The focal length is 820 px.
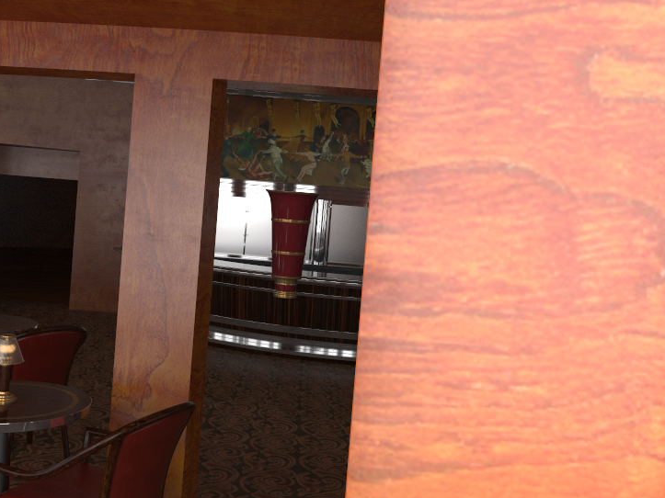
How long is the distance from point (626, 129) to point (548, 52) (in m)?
0.12

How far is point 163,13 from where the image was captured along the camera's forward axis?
313cm

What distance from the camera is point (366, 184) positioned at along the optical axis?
1295cm

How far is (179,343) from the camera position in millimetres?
3482

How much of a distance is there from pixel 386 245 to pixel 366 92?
2.61 m

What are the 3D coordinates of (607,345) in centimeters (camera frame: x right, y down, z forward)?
(32, 11, 94)

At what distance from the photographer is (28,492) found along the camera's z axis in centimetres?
295

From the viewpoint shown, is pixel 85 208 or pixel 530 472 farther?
pixel 85 208

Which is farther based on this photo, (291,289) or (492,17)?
(291,289)

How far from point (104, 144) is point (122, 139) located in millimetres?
294

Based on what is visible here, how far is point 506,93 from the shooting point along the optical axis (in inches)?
36.4

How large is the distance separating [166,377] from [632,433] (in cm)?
278

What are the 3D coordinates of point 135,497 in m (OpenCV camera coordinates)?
(-0.68, 0.86, 2.87)

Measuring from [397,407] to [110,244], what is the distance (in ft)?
39.9

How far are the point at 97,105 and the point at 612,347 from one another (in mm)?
12414

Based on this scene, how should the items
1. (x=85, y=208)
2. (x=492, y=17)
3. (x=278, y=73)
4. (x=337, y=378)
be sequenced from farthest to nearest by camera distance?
(x=85, y=208) → (x=337, y=378) → (x=278, y=73) → (x=492, y=17)

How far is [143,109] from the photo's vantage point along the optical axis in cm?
345

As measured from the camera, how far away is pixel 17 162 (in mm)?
12943

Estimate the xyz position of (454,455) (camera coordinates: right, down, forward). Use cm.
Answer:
(14, 24, 95)

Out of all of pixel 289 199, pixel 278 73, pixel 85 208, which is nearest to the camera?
pixel 278 73

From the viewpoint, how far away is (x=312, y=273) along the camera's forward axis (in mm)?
10422

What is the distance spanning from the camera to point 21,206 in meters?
23.7
